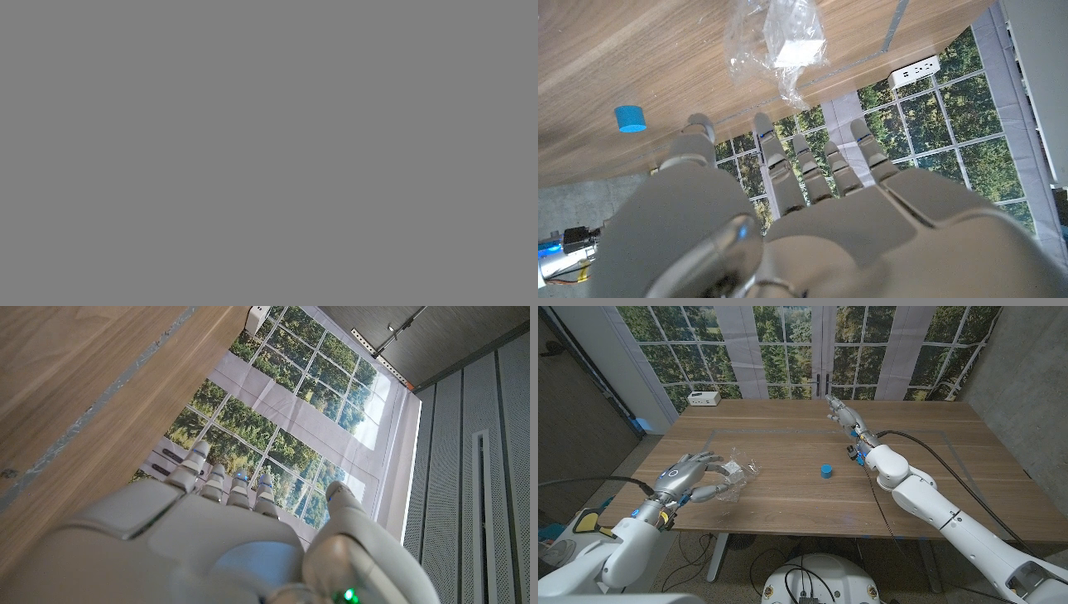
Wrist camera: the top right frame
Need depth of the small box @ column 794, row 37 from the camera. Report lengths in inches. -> Around 8.5 inches.
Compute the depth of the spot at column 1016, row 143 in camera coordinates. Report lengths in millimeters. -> It's about 579 millimeters away.
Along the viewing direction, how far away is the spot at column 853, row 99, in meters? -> 0.731 meters, roughly.
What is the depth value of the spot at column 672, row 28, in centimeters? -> I'd say 21.2 centimeters.
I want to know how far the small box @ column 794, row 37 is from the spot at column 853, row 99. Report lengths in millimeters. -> About 564 millimeters, straight-line.
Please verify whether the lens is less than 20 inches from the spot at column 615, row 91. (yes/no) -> Yes
